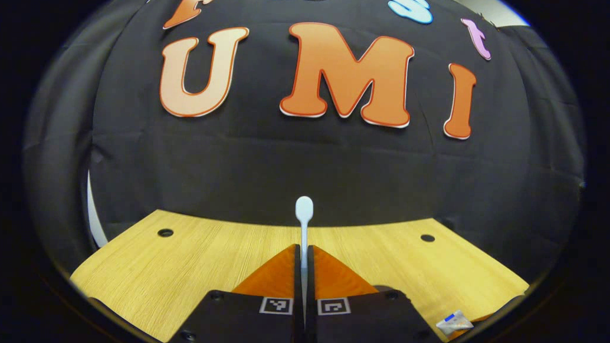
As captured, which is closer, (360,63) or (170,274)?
(170,274)

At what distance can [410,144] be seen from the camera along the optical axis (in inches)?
20.53

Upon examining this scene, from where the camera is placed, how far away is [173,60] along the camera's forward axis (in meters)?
0.41

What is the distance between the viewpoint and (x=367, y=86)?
45.8 cm

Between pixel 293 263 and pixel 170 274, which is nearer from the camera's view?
pixel 293 263

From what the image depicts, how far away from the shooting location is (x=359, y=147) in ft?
1.71

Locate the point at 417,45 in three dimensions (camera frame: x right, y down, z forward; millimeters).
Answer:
(379, -472, 403)

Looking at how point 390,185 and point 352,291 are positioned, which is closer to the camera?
point 352,291

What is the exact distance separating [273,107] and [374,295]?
0.51 meters

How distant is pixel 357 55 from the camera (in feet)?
1.40

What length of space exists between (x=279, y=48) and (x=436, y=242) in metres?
0.86

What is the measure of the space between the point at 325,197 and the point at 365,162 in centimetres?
17.1

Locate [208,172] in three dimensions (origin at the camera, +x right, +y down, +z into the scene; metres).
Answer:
(-0.306, 0.008, 0.544)

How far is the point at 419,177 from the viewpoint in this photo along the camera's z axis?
0.56m

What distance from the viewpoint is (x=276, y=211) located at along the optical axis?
1.944 ft

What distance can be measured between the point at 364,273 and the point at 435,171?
1.499ft

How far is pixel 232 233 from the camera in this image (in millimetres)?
549
